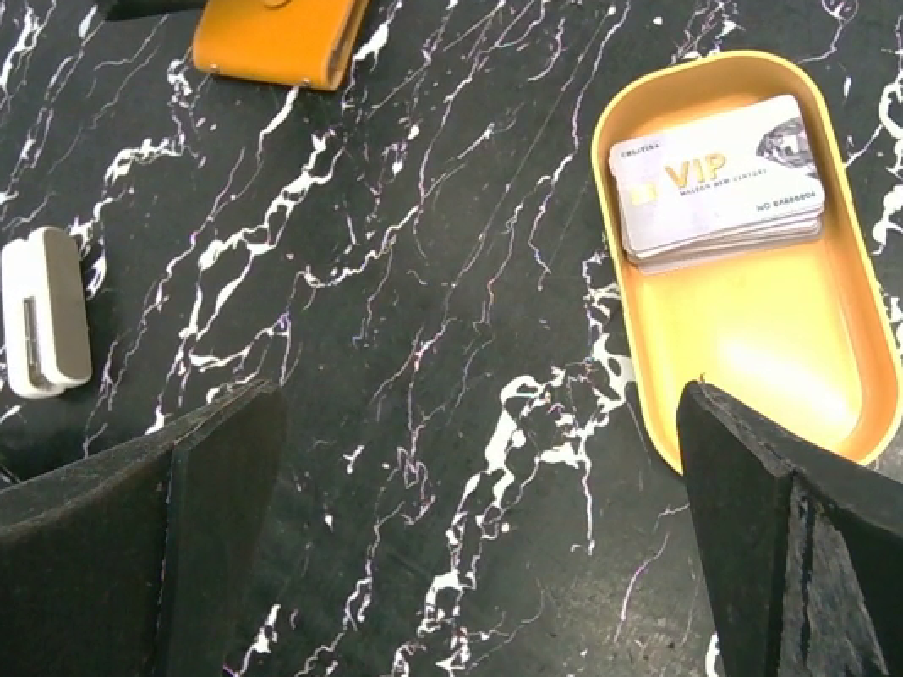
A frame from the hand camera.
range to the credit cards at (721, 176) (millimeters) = 329
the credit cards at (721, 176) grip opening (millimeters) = 62
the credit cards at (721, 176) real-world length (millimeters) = 87
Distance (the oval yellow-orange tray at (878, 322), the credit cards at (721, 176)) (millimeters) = 92
